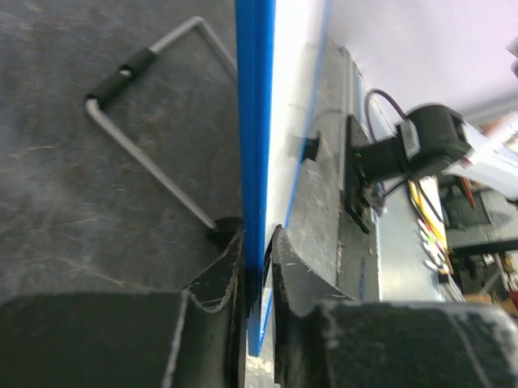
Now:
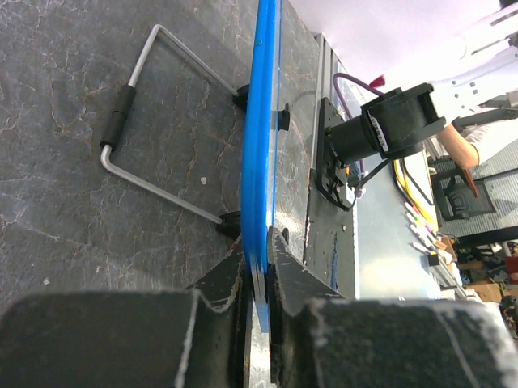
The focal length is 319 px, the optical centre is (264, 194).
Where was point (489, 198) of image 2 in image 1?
[485, 210]
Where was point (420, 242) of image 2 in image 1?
[431, 260]
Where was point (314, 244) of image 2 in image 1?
[345, 270]
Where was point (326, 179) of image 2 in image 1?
[354, 201]
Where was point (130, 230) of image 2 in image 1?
[187, 269]
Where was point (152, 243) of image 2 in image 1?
hidden
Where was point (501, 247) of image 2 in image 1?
[493, 259]
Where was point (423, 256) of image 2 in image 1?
[434, 275]
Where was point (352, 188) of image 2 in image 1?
[374, 208]
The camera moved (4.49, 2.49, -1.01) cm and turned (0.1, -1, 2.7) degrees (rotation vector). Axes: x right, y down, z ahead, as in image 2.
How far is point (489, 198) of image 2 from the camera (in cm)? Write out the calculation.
Match in image 1: (485, 210)
Lens distortion: small
With the camera's turn undone = (485, 210) rotated by (-0.1, 1, -2.7) degrees = (494, 200)
Disparity in x = 494 − 489 = 5 px, too small to triangulate
Depth ≈ 397.3 cm
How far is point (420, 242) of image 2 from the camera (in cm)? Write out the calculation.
Match in image 1: (431, 260)
Lens distortion: small
With the camera's turn undone = (431, 260) rotated by (-0.1, 1, -2.7) degrees = (441, 253)
Disparity in x = 441 − 420 = 21 px
Pixels from centre = 441 − 264 = 177 px
Depth = (focal length × move right − pixels from centre × move ahead) ÷ disparity = (319 × 4.49 − 177 × (-1.01)) ÷ 21 = (1432.31 − (-178.77)) ÷ 21 = 1611.08 ÷ 21 = 76.7 cm
